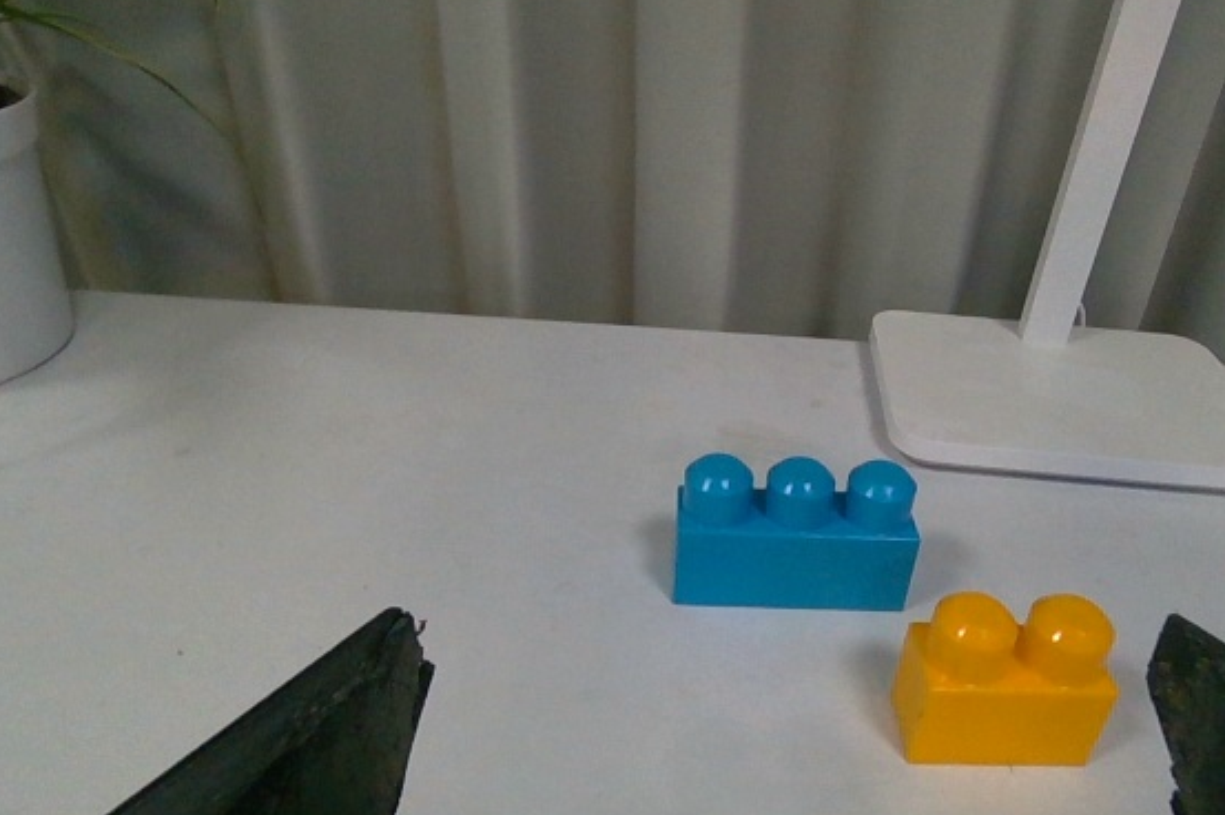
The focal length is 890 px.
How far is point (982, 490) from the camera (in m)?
0.45
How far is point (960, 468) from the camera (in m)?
0.46
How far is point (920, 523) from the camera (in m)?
0.42
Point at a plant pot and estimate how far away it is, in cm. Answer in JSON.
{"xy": [23, 224], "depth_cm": 46.7}
